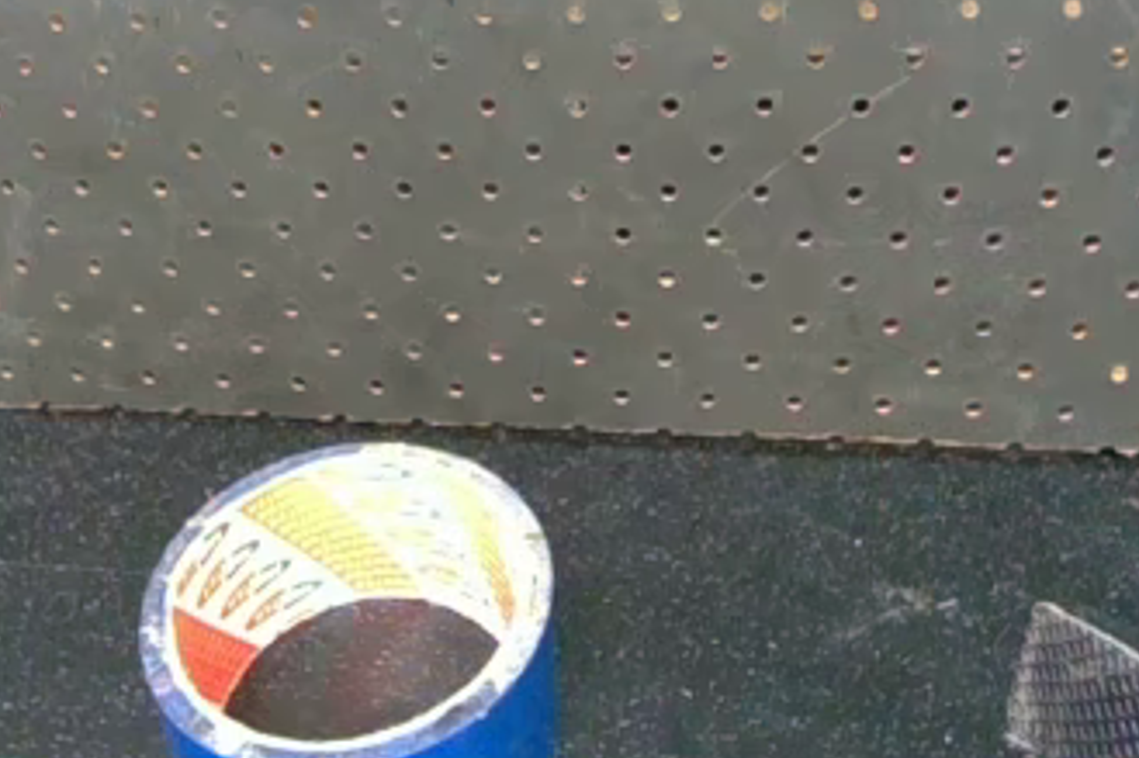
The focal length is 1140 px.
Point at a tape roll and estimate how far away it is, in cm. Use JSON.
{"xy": [347, 597], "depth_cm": 29.1}
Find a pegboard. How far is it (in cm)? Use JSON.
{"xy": [780, 39], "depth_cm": 30.1}
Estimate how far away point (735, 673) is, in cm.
27.3
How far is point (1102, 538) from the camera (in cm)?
30.2
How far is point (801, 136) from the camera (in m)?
0.309
